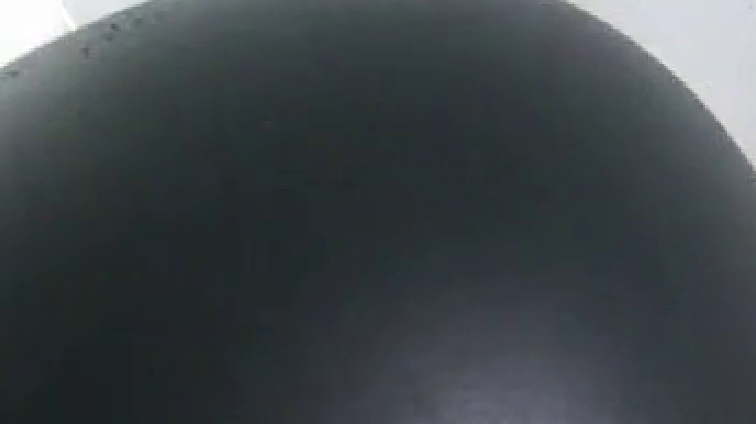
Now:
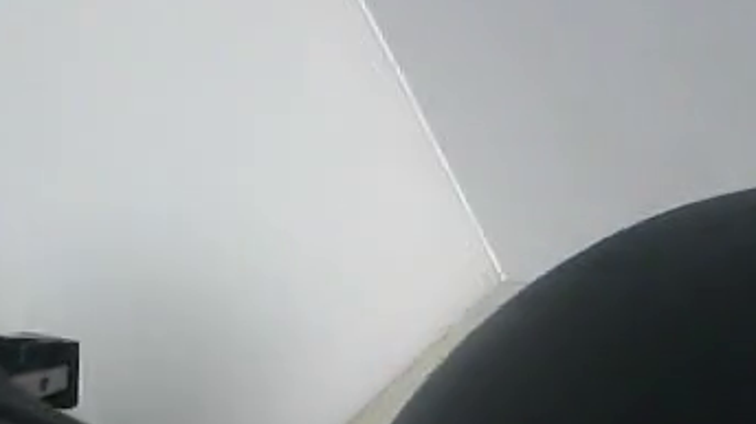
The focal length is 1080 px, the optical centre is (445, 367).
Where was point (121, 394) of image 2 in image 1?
out of view
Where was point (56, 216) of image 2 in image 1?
out of view
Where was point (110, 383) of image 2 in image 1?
out of view
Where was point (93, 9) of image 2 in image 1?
out of view
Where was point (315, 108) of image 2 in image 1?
out of view
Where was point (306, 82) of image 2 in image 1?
out of view
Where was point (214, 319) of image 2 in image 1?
out of view
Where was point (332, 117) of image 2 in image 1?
out of view
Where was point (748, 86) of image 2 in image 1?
out of view
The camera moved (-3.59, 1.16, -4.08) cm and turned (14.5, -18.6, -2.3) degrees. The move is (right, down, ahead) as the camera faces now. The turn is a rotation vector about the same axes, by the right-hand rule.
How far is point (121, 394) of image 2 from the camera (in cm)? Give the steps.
In image 1: out of view, so can't triangulate
Estimated depth ≈ 82.9 cm
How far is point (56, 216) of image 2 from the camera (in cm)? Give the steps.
In image 1: out of view, so can't triangulate
Estimated depth ≈ 76.9 cm
